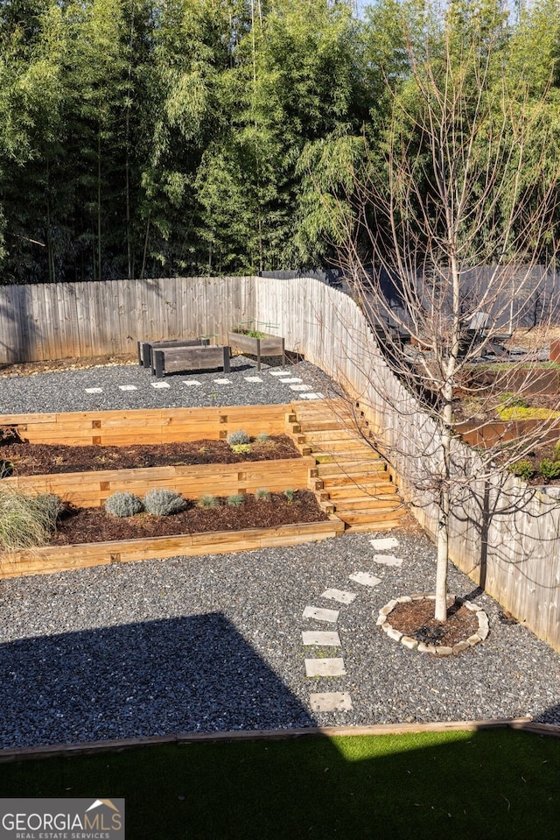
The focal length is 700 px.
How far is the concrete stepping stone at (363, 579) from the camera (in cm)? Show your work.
Edges: (352, 573), (377, 584)
Physical size: about 25.2 cm
Size in pixels = sqrt((377 - 352)^2 + (584 - 573)^2) = 27 px
Depth = focal length * physical size / size in pixels = 700 * 25.2 / 27 = 653.3 cm
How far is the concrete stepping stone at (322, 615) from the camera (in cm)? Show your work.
Edges: (303, 611), (338, 617)
Physical size: about 28.9 cm
Size in pixels = sqrt((338 - 303)^2 + (617 - 611)^2) = 36 px
Depth = focal length * physical size / size in pixels = 700 * 28.9 / 36 = 561.9 cm
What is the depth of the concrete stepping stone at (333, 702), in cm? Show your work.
Edges: (309, 703), (351, 700)
Physical size: about 27.6 cm
Size in pixels = sqrt((351 - 309)^2 + (703 - 700)^2) = 42 px
Depth = focal length * physical size / size in pixels = 700 * 27.6 / 42 = 460.0 cm
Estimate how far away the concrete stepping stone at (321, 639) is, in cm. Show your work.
Edges: (301, 638), (339, 638)
Physical size: about 29.1 cm
Size in pixels = 339 - 301 = 38 px
Depth = focal length * physical size / size in pixels = 700 * 29.1 / 38 = 536.1 cm
